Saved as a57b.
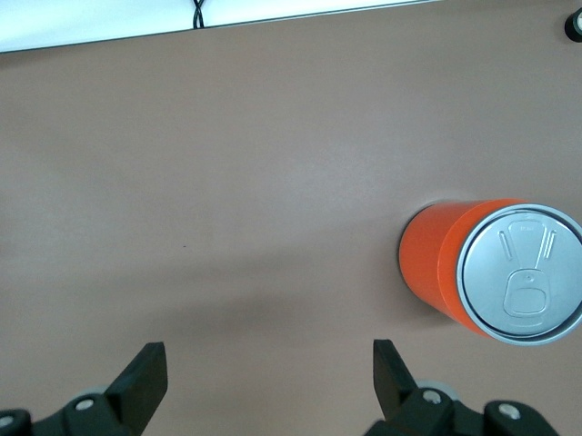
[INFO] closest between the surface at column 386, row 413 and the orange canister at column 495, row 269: The surface at column 386, row 413.
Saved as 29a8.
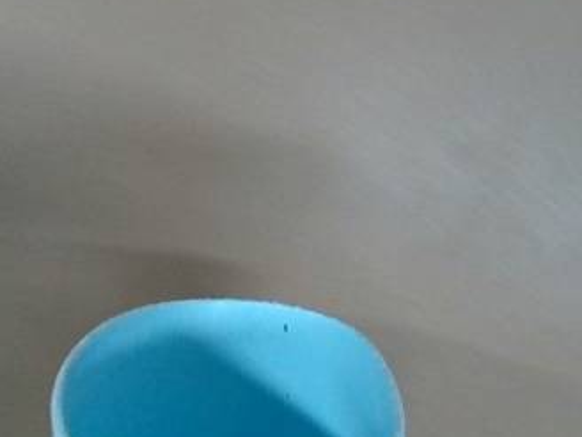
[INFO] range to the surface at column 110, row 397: 0.155 meters.
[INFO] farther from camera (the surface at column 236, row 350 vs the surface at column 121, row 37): The surface at column 121, row 37.
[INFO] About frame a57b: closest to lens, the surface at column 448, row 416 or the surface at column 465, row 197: The surface at column 448, row 416.
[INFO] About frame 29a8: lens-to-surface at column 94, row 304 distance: 0.229 meters.
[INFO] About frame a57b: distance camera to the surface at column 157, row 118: 0.607 meters.
